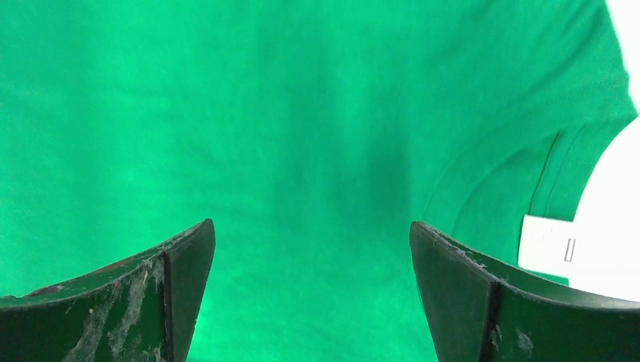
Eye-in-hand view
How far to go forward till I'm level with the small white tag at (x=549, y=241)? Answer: about 1.8 centimeters
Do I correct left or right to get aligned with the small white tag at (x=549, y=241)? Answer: right
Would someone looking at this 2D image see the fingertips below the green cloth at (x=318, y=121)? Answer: yes
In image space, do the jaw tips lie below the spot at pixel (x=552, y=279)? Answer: no
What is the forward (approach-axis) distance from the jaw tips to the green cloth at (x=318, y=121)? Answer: about 8.6 centimeters
